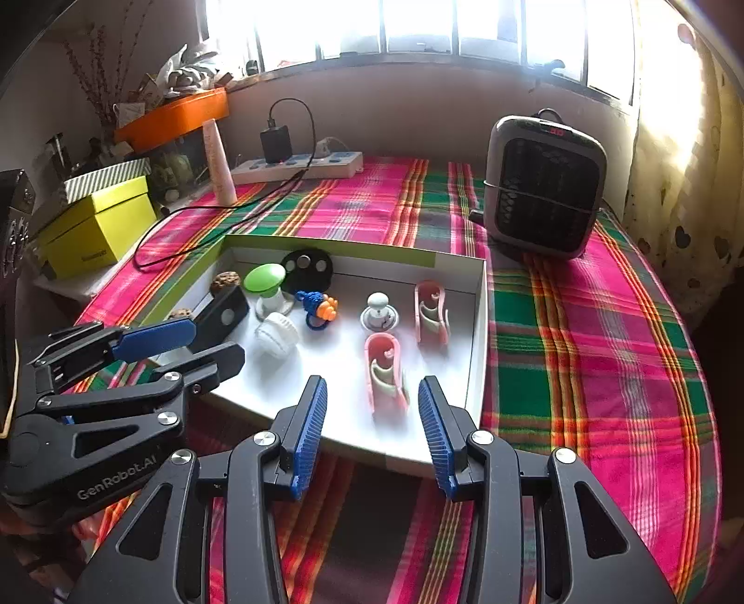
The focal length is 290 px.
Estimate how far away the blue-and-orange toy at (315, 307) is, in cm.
20.8
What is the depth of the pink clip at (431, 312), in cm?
20.2
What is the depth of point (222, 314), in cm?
19.4
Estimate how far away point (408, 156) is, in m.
0.52
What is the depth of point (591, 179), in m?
0.17
